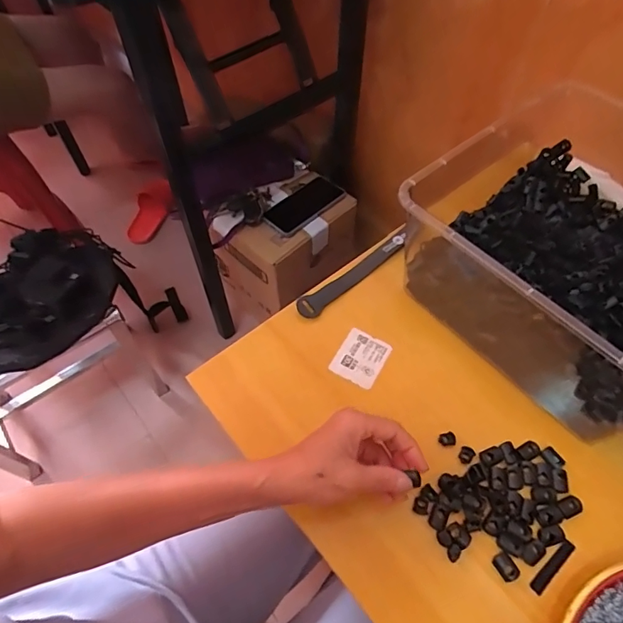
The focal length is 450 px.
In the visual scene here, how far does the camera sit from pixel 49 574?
32.9 centimetres

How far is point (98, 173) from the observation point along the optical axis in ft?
4.712

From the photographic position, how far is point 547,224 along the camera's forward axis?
54.0cm

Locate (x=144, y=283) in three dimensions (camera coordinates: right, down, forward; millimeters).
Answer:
(-416, -70, 1131)

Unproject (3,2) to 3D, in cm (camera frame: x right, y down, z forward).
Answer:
(-68.9, -69.2, 101.5)

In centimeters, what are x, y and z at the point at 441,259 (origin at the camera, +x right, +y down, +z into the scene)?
(14.0, -5.6, 48.5)

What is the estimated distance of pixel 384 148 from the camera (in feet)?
2.772

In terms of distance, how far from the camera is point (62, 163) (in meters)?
1.397

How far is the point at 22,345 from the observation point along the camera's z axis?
697 millimetres

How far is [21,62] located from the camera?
0.861 meters

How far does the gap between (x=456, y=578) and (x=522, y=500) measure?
0.089 m

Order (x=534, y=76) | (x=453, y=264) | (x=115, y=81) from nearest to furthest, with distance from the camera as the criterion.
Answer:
1. (x=453, y=264)
2. (x=534, y=76)
3. (x=115, y=81)

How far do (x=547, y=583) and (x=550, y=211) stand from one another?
15.82 inches

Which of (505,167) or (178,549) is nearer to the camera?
(178,549)

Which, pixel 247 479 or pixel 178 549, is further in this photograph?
pixel 178 549

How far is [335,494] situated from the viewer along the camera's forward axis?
1.109 feet

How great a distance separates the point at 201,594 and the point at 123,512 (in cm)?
17.5

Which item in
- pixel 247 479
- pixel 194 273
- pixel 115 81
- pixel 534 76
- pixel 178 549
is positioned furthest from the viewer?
pixel 194 273

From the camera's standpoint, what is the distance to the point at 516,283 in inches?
14.07

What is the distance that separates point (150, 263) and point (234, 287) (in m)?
0.245

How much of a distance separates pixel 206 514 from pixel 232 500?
22 mm

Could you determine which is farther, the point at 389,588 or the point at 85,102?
the point at 85,102

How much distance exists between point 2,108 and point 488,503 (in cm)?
102.6
